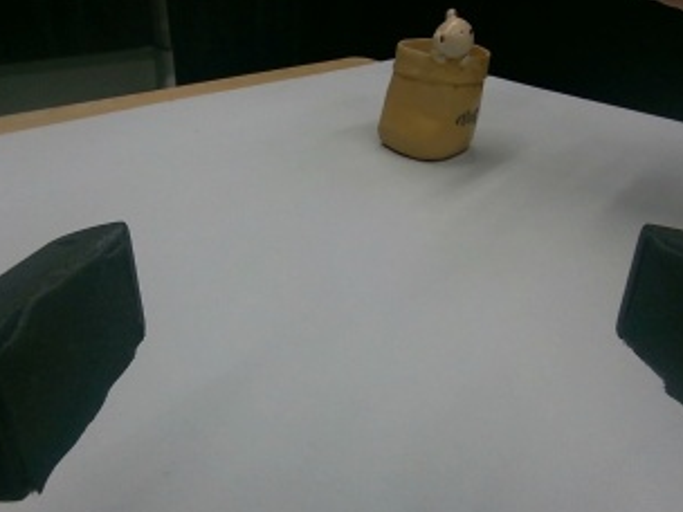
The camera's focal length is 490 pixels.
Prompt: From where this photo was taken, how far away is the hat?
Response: I don't see the hat anywhere in the frame.

Prompt: The point at (358, 72) or the point at (495, 281), which one's closer?
Response: The point at (495, 281).

